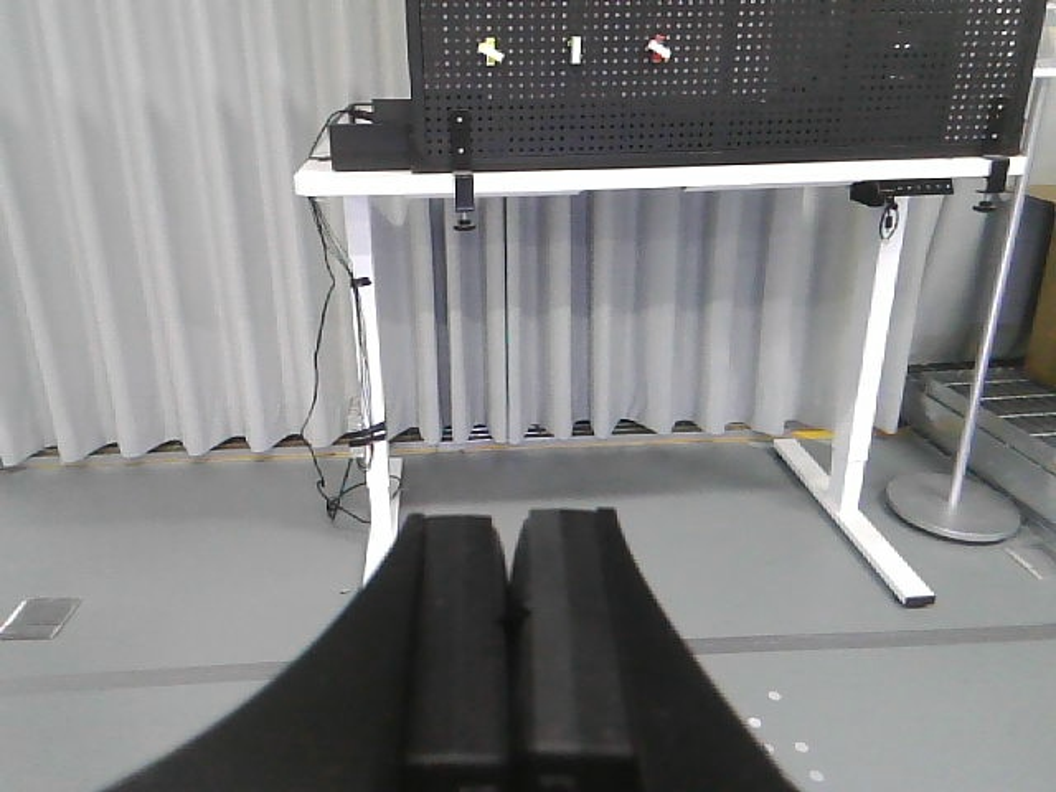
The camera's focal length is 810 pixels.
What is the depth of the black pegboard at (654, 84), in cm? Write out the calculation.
True size ≈ 97.5 cm
Edges: (413, 84), (1028, 84)
Size in pixels = 1028 - 413 = 615 px
Depth = focal length * true size / size in pixels = 810 * 97.5 / 615 = 128.4 cm
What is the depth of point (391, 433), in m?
2.193
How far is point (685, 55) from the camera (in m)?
1.222
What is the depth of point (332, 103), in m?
1.892
